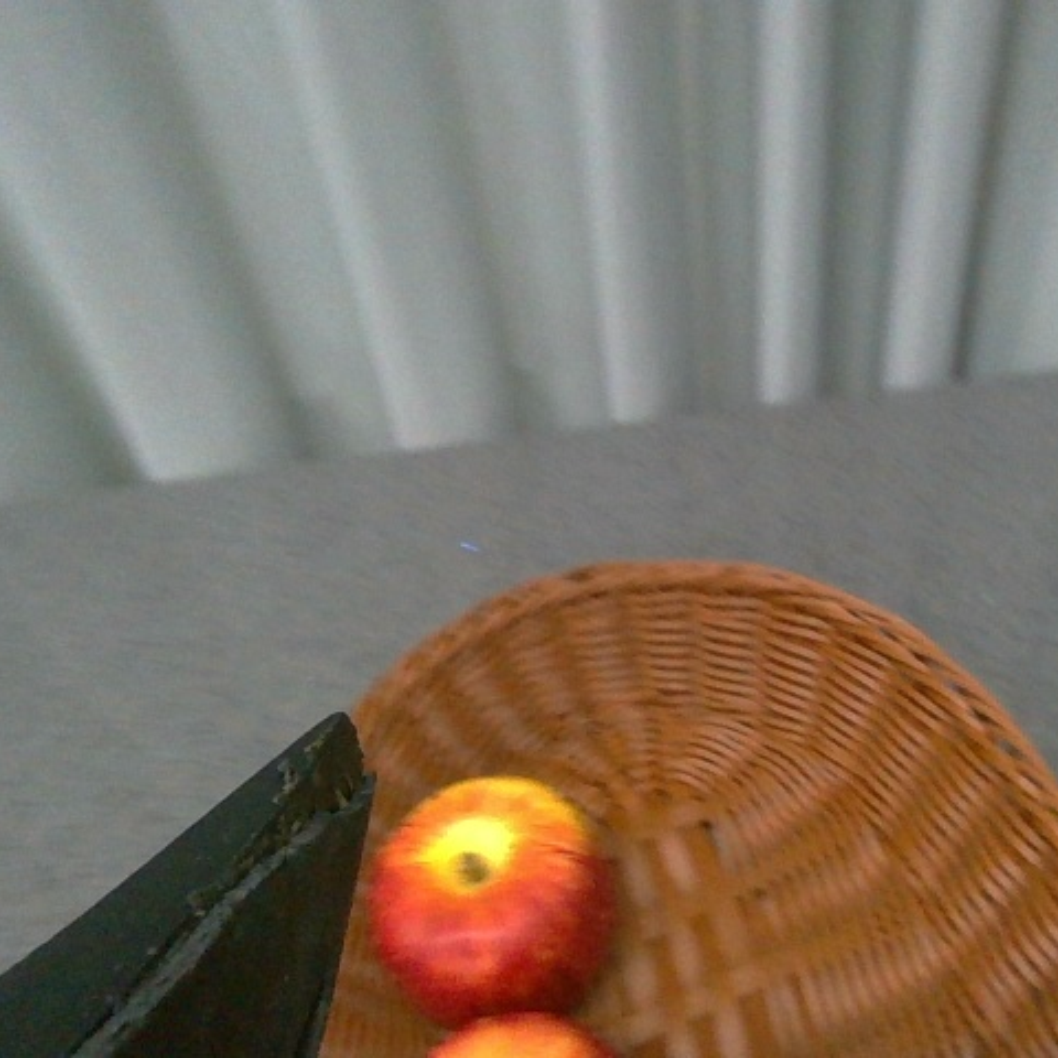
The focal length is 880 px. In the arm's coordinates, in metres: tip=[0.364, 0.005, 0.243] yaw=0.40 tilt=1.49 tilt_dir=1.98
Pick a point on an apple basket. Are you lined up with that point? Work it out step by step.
Apple basket: pixel (860, 871)
Where the gripper would land if it went straight down: below the picture
Gap right in the picture ≈ 0.054 m
Gap up in the picture ≈ 0.114 m
Picture right, in the arm's axes = (cos(yaw), sin(yaw)) = (cos(0.40), sin(0.40)) = (0.921, 0.389)
Picture up, in the arm's axes = (-sin(yaw), cos(yaw)) = (-0.389, 0.921)
Move = gap right · picture right + gap up · picture up = 0.054 · (0.921, 0.389) + 0.114 · (-0.389, 0.921) = (0.005, 0.126) m
Goal = tip + move = (0.364, 0.005) + (0.005, 0.126) = (0.369, 0.131) m
Distance to move = √(0.005² + 0.126²) = 0.126 m
Lined up (within 0.02 m)? 0.126 ≥ 0.02, so no
